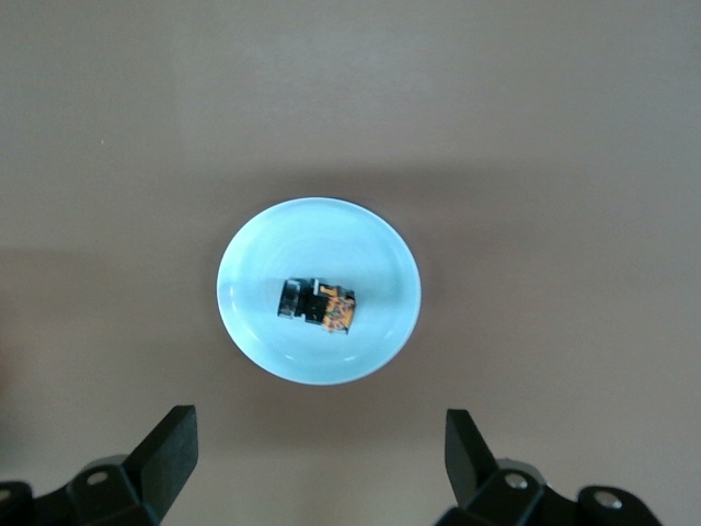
How far from the surface at (x=504, y=307) is the surface at (x=272, y=253)? No need to be exact.
23 centimeters.
Compute the depth of the plate in camera coordinates. No need to be exact.
39 centimeters.
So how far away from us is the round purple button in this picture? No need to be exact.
The camera can't see the round purple button from here.
Please report the distance between the lens and the surface at (x=80, y=114). No need to be exact.
35 centimeters.
